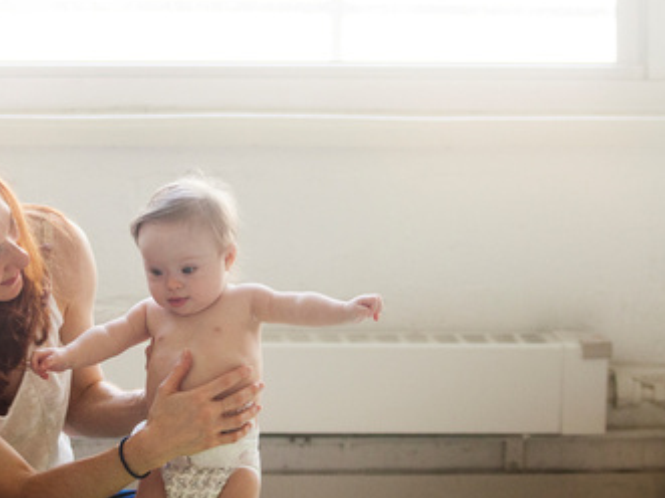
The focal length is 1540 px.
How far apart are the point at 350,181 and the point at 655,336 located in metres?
0.78

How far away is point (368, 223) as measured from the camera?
11.5 ft

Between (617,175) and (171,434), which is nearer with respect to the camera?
(171,434)

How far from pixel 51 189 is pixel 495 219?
3.29ft

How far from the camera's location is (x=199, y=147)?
11.3ft

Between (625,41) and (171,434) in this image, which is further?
(625,41)

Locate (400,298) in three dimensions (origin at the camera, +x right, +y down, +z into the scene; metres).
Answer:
(0.15, 0.11, 3.52)

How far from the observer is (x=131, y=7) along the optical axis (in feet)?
11.5

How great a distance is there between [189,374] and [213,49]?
133 centimetres

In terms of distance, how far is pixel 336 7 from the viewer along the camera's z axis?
3.56 m

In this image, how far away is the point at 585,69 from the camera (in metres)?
3.59

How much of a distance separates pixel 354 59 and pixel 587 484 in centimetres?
110

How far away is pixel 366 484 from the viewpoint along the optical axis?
3.49 metres

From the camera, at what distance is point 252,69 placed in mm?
3499

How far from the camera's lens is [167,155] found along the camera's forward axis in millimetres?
3437

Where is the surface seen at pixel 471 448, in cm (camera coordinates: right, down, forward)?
(31, 45, 351)

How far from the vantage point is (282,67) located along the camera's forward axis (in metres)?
3.51

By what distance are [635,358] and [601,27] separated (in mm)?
768

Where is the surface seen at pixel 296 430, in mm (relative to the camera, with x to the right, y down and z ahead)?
(-78, 395, 3344)

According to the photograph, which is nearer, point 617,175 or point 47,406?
point 47,406

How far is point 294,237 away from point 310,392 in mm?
364
